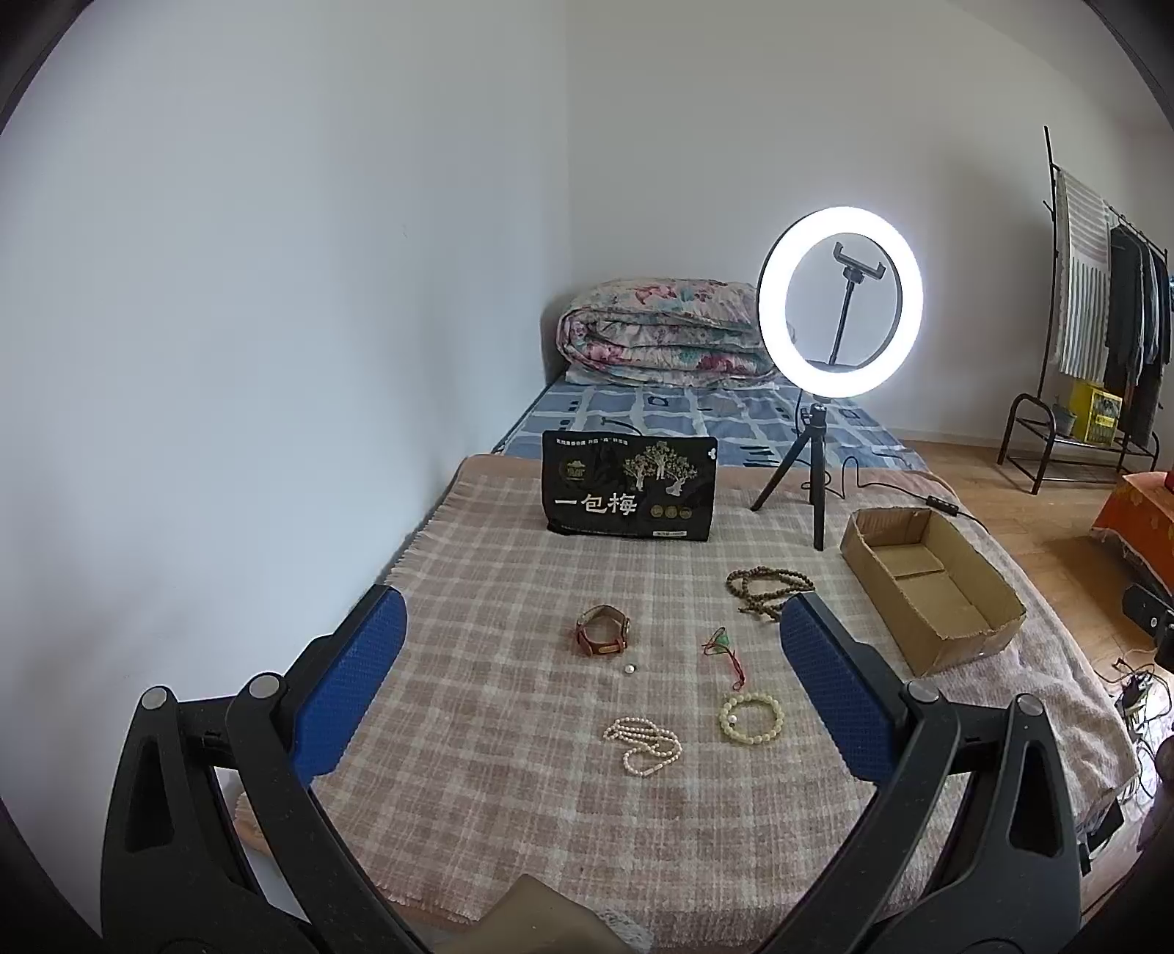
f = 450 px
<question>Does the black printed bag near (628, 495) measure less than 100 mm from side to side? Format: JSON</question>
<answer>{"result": false}</answer>
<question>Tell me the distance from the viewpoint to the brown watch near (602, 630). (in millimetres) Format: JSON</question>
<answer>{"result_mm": 470}</answer>
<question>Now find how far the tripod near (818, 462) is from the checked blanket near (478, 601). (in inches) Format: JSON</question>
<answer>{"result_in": 19.7}</answer>
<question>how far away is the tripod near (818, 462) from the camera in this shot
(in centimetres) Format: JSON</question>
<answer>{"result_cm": 59.7}</answer>
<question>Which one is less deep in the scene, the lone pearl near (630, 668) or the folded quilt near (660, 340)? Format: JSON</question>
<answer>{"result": "lone pearl"}</answer>
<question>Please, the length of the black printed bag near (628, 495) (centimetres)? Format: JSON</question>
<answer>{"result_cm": 23.9}</answer>
